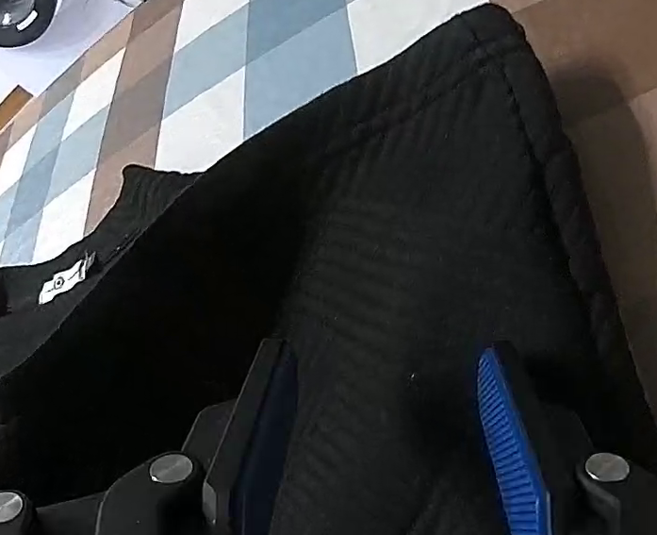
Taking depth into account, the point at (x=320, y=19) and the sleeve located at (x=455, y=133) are 154mm apart.
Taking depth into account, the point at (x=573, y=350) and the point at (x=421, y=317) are 44mm apart.
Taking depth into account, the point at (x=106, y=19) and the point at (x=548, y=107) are 2005mm apart.
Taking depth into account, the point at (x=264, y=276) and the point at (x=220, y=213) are 27mm apart.
